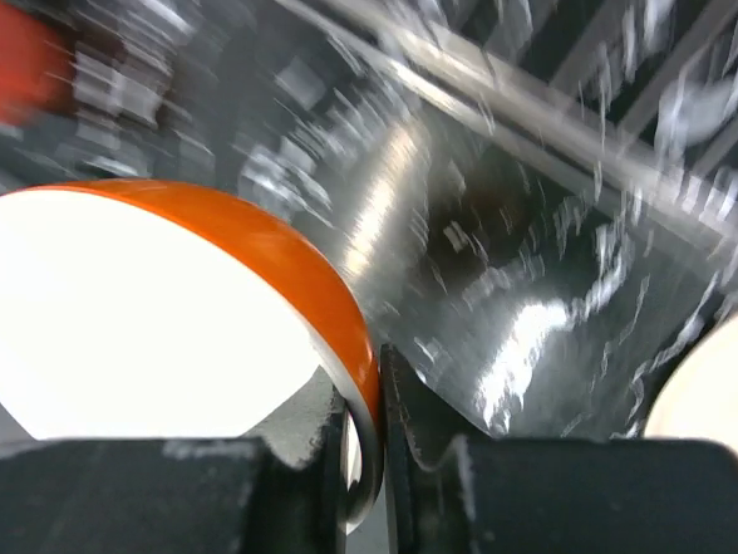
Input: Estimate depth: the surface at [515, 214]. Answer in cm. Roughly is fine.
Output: The surface at [515, 214] sits 25 centimeters from the camera.
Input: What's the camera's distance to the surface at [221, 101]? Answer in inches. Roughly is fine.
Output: From the viewpoint of this photo, the surface at [221, 101] is 12 inches away.
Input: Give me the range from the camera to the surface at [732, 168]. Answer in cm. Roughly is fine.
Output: The surface at [732, 168] sits 21 centimeters from the camera.
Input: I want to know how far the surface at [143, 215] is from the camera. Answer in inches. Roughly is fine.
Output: The range from the camera to the surface at [143, 215] is 4 inches.
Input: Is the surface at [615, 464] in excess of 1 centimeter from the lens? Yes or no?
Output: Yes.
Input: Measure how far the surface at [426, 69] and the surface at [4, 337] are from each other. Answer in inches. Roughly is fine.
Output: As the crow flies, the surface at [426, 69] to the surface at [4, 337] is 8 inches.
